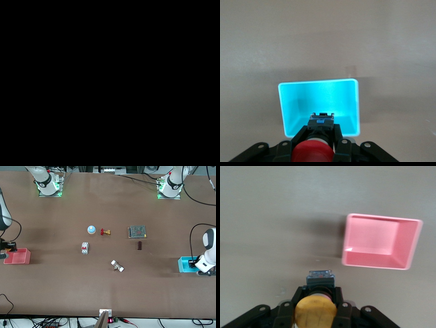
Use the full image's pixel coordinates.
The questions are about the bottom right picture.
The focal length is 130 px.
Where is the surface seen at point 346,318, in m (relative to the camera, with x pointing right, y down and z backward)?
(0.013, 0.051, -0.093)

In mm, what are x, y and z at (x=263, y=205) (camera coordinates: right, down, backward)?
(-156, -100, -308)

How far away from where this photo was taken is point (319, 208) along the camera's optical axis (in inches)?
12.26

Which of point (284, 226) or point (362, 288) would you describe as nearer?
point (284, 226)

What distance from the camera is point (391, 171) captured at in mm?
289

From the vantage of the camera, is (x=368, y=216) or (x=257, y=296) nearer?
(x=368, y=216)

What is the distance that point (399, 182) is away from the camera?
0.969 ft

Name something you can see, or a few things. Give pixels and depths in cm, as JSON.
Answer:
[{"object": "yellow button", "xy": [315, 311], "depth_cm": 11.0}, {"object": "pink bin", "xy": [371, 262], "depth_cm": 29.9}]

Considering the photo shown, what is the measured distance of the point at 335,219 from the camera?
0.319 meters

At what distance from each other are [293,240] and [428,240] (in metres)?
0.349

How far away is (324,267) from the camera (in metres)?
0.355

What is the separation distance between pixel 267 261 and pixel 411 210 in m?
0.388

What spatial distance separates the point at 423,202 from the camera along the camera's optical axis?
1.014 ft

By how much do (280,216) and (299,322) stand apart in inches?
10.41

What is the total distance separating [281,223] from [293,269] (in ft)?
0.411

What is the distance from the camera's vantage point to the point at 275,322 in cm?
8.9

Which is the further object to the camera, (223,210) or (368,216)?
(223,210)

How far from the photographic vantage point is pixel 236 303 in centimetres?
38.7
